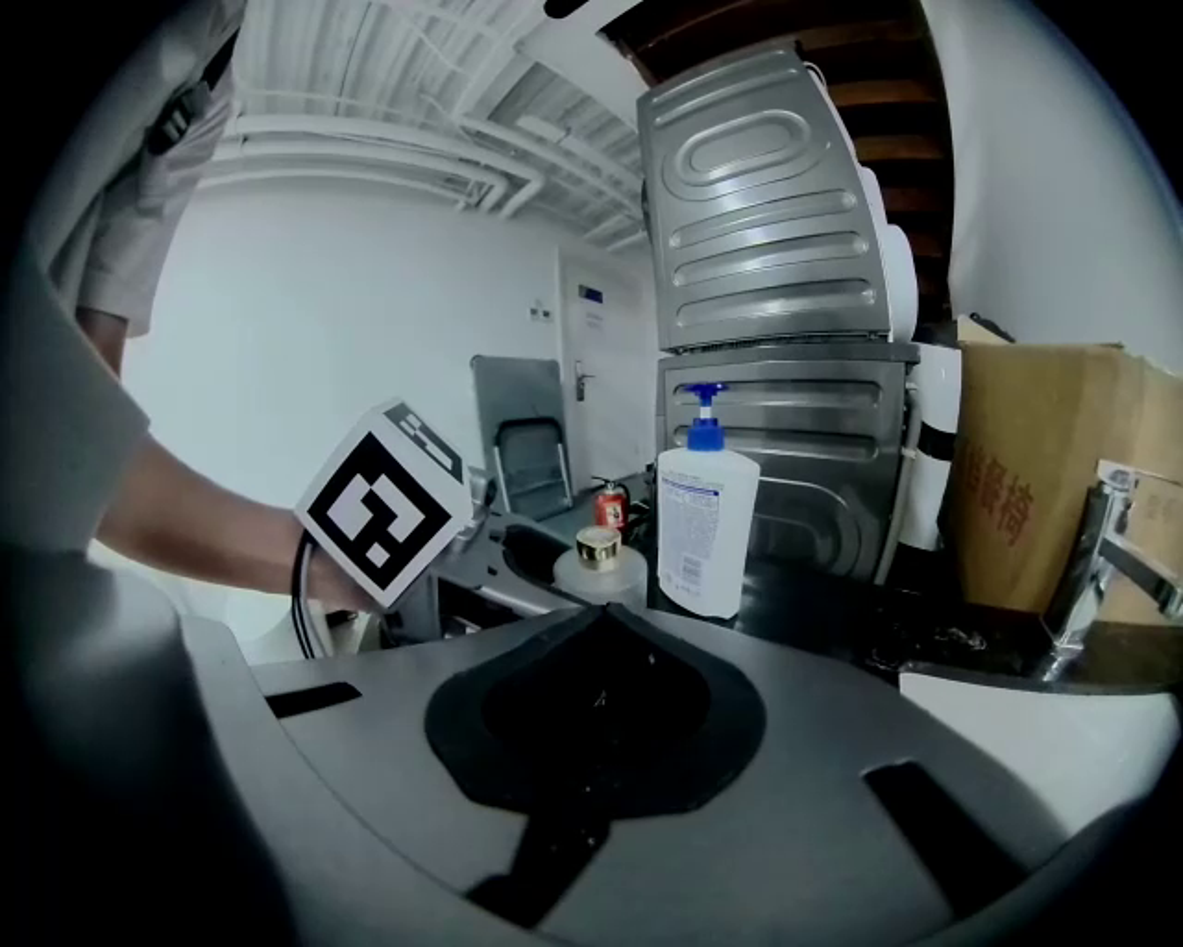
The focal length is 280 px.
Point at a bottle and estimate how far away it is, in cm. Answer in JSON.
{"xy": [708, 485], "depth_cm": 19.9}
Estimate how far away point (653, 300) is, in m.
2.82
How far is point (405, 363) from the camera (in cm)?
130.6
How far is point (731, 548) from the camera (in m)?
0.20
